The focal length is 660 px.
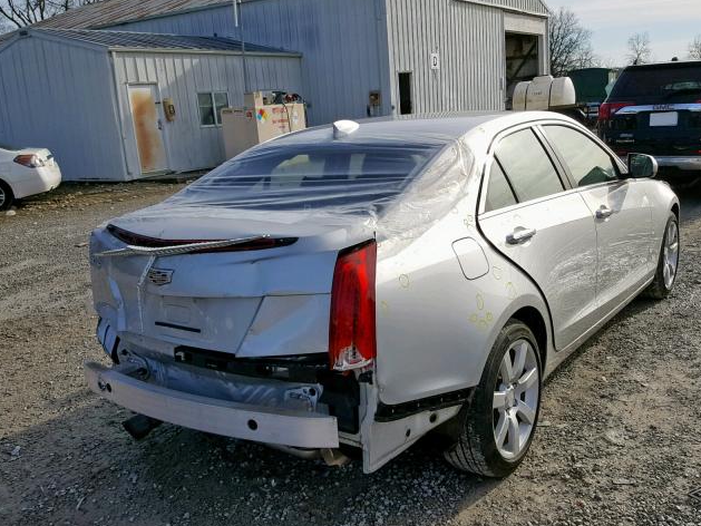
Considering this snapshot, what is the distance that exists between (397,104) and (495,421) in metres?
18.2

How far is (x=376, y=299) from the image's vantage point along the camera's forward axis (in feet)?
7.69

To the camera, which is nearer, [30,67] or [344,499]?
[344,499]

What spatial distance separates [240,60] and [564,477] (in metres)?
17.6

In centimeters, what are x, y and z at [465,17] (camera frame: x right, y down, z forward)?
(404, -865, 2328)

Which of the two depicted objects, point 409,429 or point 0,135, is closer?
point 409,429

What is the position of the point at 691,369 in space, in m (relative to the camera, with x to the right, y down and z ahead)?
(2.04, 0.64, 3.95)

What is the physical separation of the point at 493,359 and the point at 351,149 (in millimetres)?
1336

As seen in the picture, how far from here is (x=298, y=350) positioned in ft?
7.77

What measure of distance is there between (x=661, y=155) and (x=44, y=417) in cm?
794

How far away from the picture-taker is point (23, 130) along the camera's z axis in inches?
665

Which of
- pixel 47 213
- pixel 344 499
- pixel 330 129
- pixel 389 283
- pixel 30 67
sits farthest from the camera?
pixel 30 67

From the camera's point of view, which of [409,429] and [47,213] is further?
[47,213]

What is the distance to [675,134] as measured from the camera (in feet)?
28.1

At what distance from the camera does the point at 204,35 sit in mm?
22501

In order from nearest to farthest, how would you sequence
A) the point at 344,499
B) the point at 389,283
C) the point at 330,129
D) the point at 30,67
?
the point at 389,283 < the point at 344,499 < the point at 330,129 < the point at 30,67

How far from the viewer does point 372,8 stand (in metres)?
19.3

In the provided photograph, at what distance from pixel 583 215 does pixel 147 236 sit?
7.56 feet

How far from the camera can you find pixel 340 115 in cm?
2080

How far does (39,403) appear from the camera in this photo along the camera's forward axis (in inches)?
158

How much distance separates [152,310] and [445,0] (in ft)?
70.8

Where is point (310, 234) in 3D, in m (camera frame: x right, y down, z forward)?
(-0.15, -0.10, 2.42)

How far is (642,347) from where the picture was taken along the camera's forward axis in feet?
14.2
